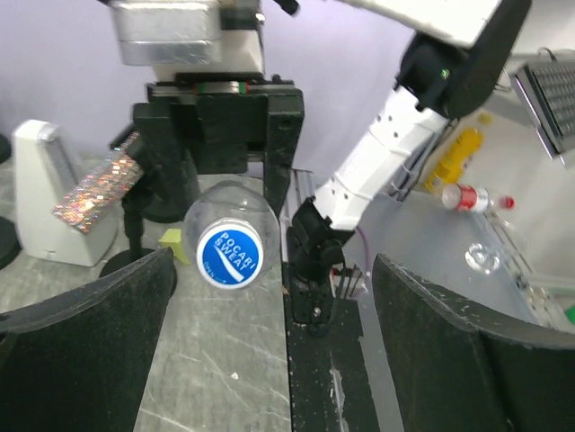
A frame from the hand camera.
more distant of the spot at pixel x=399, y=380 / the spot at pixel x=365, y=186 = The spot at pixel x=365, y=186.
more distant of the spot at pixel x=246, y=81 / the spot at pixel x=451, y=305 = The spot at pixel x=246, y=81.
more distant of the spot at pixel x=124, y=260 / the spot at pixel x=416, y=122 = The spot at pixel x=124, y=260.
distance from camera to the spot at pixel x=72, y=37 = 583mm.
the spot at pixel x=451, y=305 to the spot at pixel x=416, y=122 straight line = 355mm.
